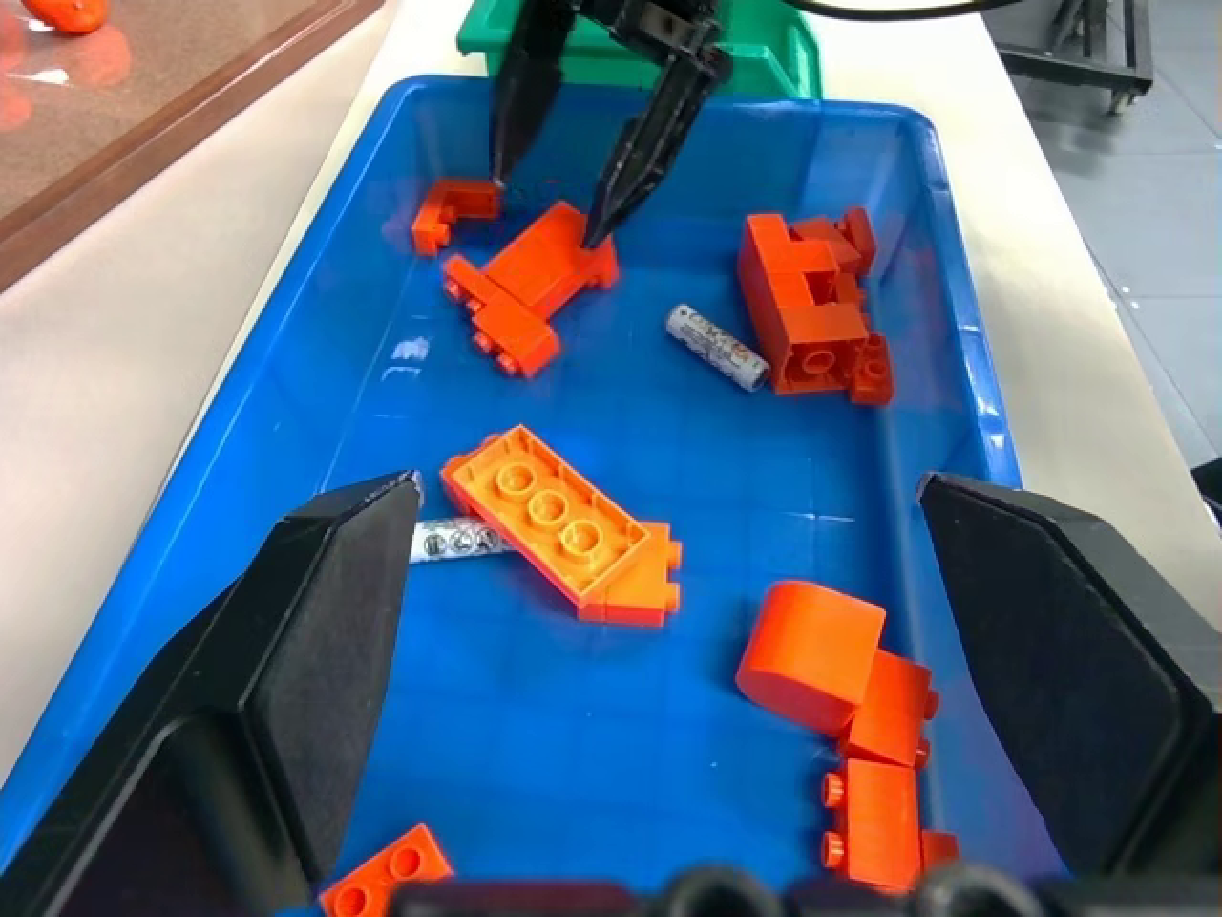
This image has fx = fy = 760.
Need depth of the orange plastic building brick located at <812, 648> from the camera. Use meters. Close to 0.192 meters.
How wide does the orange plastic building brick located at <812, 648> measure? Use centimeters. My estimate is 3.0 centimeters.
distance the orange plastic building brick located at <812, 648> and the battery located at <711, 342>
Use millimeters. approx 127 millimeters
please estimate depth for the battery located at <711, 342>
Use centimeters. Around 27.9 centimeters.
